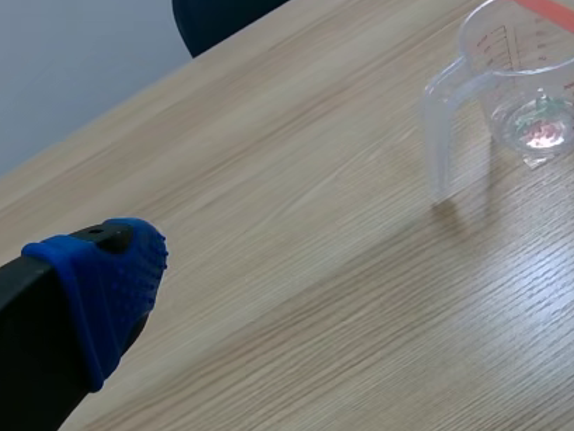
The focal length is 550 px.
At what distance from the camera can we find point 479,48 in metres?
0.36

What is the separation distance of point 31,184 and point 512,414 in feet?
1.81

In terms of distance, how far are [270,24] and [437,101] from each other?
360 mm

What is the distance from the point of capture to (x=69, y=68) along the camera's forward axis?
0.73 m

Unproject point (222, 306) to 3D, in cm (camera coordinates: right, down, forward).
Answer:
(-4.6, 6.6, 40.3)

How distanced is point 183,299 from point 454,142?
236mm

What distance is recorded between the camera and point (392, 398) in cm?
30.6

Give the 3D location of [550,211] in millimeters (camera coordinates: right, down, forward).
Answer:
(167, -3, 335)

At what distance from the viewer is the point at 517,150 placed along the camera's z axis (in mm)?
371

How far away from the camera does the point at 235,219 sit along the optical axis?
0.46 meters

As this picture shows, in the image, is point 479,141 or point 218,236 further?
point 218,236

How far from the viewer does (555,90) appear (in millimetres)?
310

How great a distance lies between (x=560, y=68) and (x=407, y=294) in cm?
16.0

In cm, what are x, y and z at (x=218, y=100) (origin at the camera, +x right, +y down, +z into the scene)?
(-7.0, -12.0, 58.3)

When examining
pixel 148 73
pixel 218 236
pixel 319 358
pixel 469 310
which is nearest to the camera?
pixel 469 310

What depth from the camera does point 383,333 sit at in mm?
333

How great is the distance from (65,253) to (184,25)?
0.63 metres

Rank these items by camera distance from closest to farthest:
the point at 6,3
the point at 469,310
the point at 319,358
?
the point at 469,310, the point at 319,358, the point at 6,3

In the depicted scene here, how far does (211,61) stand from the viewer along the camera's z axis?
644 mm

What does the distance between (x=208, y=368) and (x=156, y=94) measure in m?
0.38

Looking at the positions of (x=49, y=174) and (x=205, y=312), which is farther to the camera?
(x=49, y=174)

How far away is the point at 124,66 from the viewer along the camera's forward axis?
759 mm

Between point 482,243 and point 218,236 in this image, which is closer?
point 482,243
